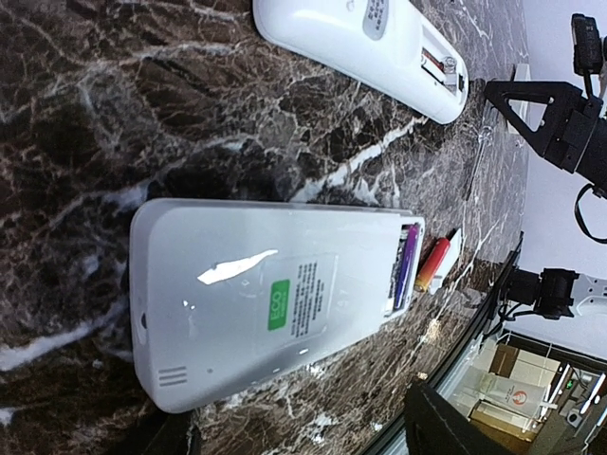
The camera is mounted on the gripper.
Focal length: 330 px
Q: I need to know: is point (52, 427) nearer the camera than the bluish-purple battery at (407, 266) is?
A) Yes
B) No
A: A) Yes
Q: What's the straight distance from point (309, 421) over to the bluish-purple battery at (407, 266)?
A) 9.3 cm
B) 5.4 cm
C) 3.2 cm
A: A) 9.3 cm
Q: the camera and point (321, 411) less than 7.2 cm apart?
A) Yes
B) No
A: B) No
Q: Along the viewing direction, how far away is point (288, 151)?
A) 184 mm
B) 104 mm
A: B) 104 mm
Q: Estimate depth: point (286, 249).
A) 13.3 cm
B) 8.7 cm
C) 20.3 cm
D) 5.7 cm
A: B) 8.7 cm
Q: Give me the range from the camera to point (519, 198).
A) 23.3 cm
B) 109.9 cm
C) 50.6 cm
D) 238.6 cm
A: C) 50.6 cm
